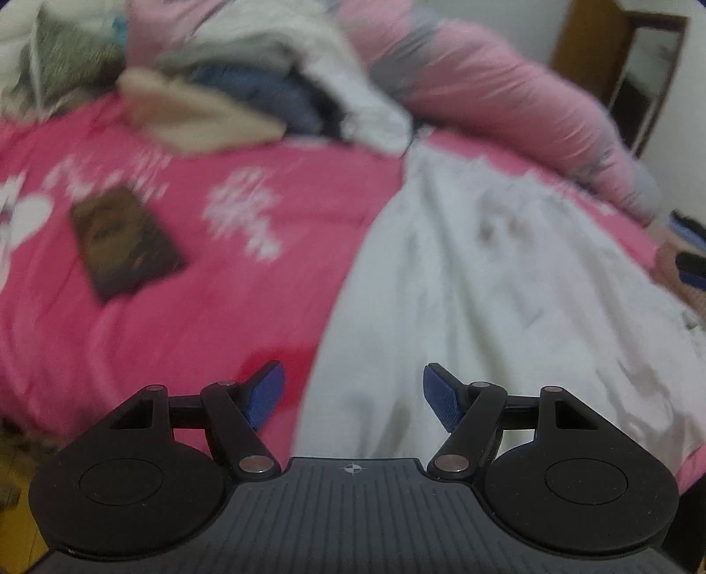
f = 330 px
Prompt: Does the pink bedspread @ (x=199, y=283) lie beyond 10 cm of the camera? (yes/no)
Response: yes

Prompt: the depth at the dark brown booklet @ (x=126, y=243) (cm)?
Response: 21.0 cm, roughly.

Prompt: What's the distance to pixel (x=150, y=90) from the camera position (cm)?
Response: The depth is 33.8 cm.

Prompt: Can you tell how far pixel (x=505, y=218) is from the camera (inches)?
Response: Roughly 16.7 in.

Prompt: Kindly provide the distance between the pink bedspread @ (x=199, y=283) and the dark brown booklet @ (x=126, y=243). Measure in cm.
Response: That's roughly 7.9 cm.

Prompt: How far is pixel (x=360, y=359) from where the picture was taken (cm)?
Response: Estimated at 19.8 cm.

